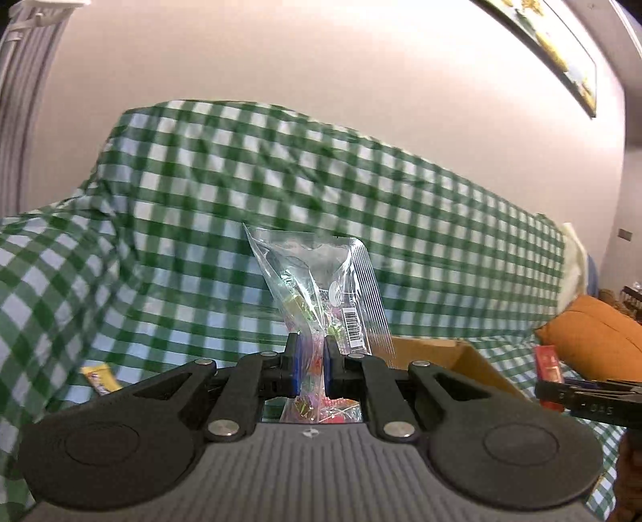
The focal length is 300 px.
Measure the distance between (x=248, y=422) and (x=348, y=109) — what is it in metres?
0.791

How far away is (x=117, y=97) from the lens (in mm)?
556

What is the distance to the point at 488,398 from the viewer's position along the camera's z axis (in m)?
0.066

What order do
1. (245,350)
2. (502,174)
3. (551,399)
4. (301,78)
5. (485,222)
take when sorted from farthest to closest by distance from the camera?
(502,174)
(485,222)
(301,78)
(245,350)
(551,399)

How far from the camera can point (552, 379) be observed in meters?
0.204

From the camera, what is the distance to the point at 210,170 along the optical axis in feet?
1.703

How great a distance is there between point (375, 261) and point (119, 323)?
517mm

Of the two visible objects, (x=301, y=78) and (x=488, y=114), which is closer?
(x=301, y=78)

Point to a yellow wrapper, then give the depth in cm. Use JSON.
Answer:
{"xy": [100, 380], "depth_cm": 28.3}

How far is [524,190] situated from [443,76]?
53.9 centimetres

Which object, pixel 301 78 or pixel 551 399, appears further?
pixel 301 78

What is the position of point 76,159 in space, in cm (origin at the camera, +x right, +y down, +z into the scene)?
(-64.7, -30.0, 57.9)

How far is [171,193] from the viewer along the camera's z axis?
0.502 m

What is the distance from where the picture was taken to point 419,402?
0.079 meters

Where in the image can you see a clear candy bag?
[321,289]

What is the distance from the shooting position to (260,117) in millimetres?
542

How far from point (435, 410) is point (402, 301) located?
0.621 m

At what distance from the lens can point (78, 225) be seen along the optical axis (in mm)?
349

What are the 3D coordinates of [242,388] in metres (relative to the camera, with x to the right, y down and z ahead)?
(-0.019, 0.033, 0.076)
